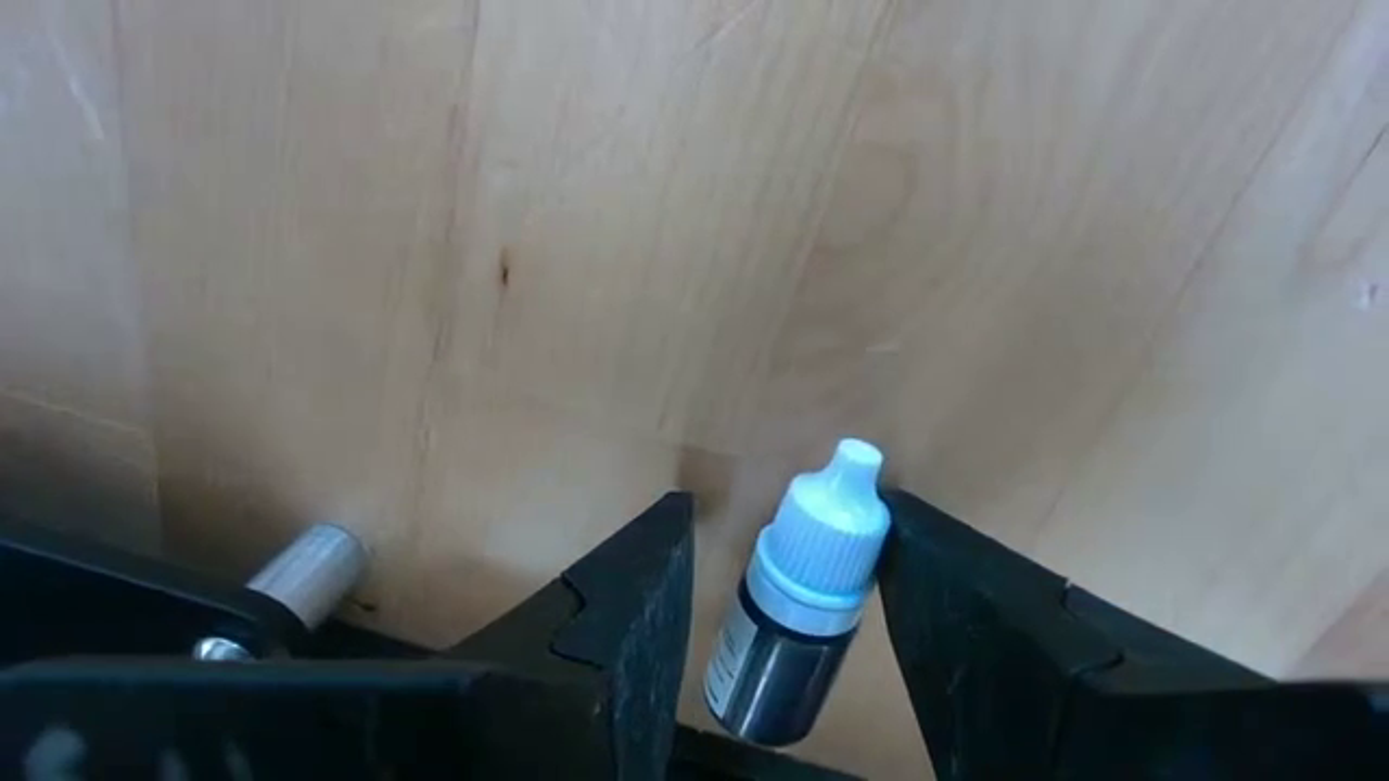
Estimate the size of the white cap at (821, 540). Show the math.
True span ~ 2.8 cm
Opposite edges: (792, 630), (856, 438)
Apparent span = sqrt((856 - 792)**2 + (630 - 438)**2) = 202 px
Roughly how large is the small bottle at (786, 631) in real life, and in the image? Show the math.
True span ~ 4.7 cm
Opposite edges: (743, 739), (863, 444)
Apparent span = sqrt((863 - 743)**2 + (739 - 444)**2) = 318 px
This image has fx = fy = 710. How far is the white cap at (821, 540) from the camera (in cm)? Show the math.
Depth = focal length * true span / apparent span = 710 * 2.8 / 202 = 9.8 cm
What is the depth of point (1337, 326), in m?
0.087
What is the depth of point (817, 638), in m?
0.097
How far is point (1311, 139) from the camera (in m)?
0.079
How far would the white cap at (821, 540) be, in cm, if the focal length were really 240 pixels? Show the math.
Depth = focal length * true span / apparent span = 240 * 2.8 / 202 = 3.3 cm
